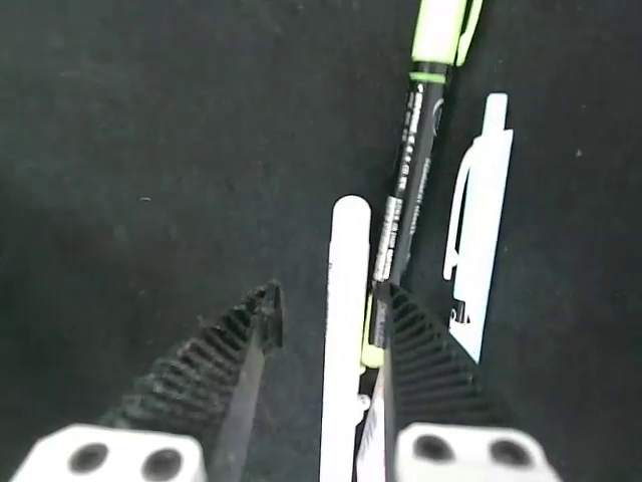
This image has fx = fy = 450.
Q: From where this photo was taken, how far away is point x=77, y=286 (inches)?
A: 6.5 in
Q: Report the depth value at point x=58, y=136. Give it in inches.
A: 5.8 in
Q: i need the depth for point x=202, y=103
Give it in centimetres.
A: 14.3 cm
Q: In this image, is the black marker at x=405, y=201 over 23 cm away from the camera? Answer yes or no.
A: no
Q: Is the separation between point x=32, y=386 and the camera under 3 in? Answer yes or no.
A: no
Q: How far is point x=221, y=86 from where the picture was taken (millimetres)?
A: 141 mm
